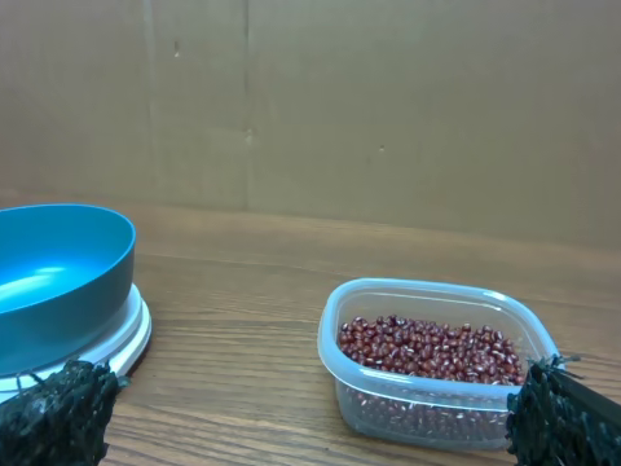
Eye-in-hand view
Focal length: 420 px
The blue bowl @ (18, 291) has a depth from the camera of 36.5 centimeters.
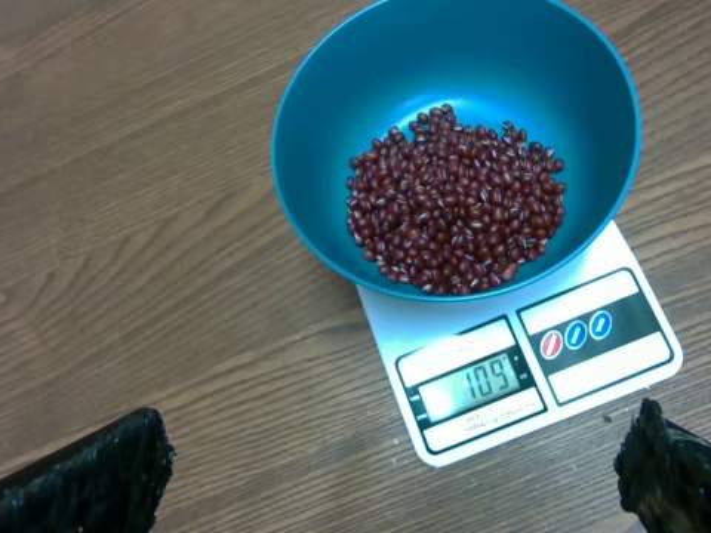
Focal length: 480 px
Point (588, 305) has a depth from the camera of 25.4 centimeters.
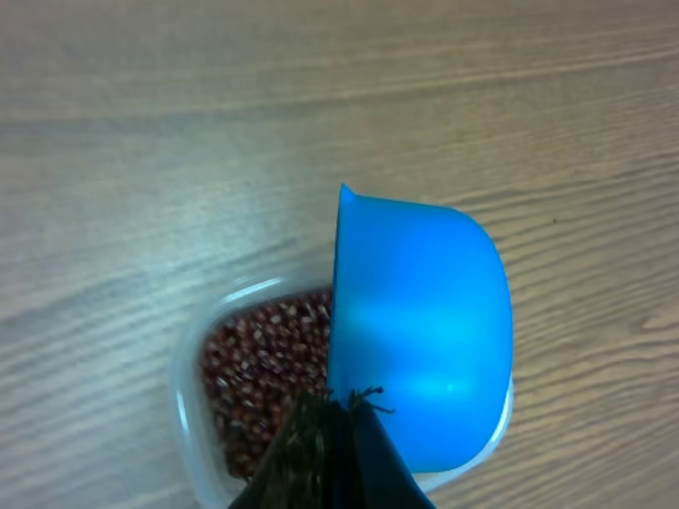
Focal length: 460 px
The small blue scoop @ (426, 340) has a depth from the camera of 10.5 centimeters.
